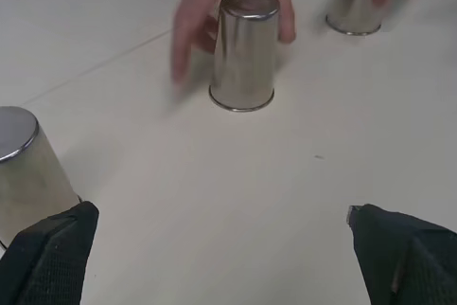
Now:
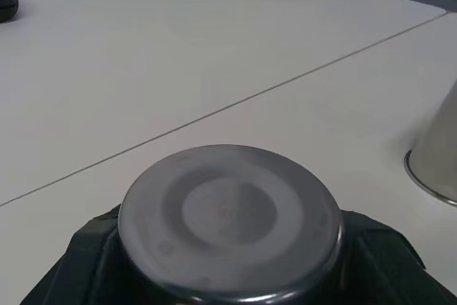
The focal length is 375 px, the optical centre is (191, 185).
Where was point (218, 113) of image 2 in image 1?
hidden
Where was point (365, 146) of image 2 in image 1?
[311, 11]
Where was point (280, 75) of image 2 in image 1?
out of view
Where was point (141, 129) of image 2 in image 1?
hidden
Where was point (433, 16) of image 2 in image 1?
out of view
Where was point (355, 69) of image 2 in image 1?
out of view
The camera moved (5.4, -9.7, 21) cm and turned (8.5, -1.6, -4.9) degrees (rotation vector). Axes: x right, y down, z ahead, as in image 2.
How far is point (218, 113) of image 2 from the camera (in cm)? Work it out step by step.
Same point in image 1: hidden, so can't triangulate
Estimated depth ≈ 26.0 cm
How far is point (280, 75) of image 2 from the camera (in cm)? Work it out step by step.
Same point in image 1: out of view, so can't triangulate
Estimated depth ≈ 30.5 cm
